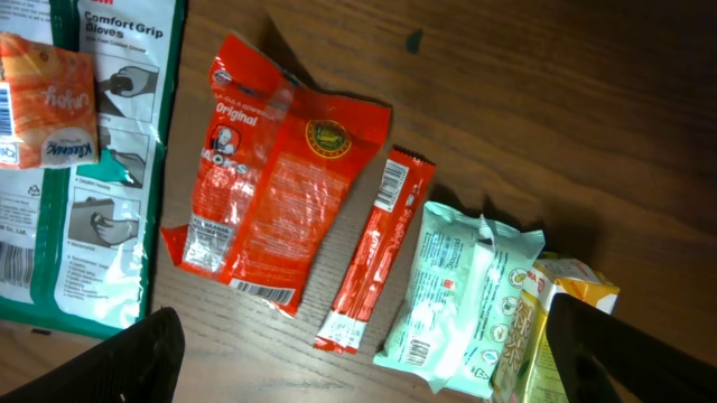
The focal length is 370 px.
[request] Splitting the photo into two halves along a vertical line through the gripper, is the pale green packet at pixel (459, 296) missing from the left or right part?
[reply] left
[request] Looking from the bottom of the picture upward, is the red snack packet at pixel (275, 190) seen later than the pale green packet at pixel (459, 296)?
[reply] yes
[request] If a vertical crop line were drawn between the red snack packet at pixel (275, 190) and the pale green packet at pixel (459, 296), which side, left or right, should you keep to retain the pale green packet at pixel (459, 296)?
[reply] right
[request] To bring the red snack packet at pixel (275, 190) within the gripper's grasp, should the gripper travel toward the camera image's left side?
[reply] yes
